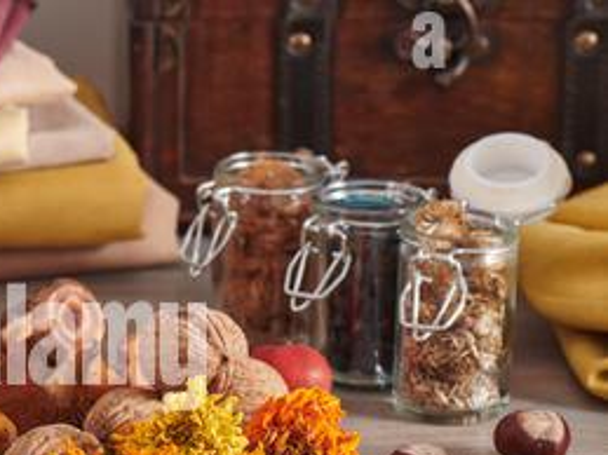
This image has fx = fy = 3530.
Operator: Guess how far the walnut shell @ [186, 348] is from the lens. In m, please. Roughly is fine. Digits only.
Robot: 1.3
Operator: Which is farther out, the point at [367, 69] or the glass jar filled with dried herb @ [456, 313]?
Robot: point at [367, 69]
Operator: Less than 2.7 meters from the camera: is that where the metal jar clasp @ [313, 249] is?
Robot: yep
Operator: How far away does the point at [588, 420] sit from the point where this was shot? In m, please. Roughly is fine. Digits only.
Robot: 1.4
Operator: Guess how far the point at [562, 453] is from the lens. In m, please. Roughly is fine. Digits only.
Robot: 1.3
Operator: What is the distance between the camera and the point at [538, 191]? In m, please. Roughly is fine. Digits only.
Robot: 1.4
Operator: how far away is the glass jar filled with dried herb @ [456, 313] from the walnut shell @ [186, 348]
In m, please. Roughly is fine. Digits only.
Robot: 0.1
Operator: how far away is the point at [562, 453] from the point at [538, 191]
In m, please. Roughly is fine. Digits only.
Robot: 0.2
